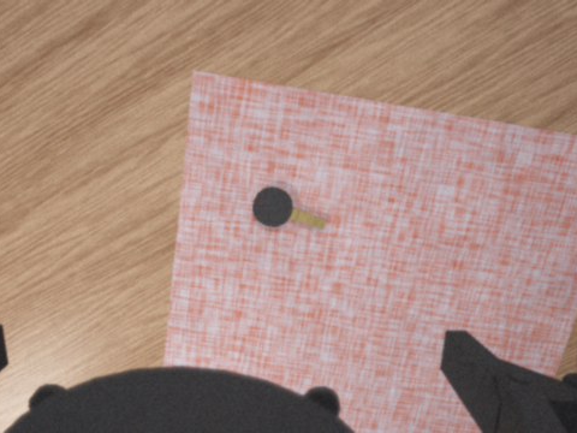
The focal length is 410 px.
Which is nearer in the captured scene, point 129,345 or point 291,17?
point 291,17

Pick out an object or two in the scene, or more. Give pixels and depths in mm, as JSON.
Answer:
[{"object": "key", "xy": [280, 209], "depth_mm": 281}]

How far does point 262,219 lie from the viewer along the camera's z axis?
0.282 metres

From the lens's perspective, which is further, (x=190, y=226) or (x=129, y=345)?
(x=129, y=345)

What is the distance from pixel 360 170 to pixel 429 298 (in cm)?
10.9

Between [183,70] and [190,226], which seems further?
[190,226]

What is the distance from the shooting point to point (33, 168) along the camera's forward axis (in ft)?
0.899

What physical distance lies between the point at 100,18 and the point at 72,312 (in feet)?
0.663

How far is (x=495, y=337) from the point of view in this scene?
31.1 centimetres

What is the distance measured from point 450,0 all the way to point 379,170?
0.110 metres

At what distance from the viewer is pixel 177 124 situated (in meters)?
0.269

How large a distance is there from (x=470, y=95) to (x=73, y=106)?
0.839 ft

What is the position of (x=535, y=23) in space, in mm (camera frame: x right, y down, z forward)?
(152, -119, 258)

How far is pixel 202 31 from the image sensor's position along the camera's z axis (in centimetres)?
25.5

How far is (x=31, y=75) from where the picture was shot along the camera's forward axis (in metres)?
0.259

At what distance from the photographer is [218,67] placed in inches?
10.26

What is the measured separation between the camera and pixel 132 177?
0.277 meters

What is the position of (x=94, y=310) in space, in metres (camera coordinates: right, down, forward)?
(-0.142, 0.069, 0.300)
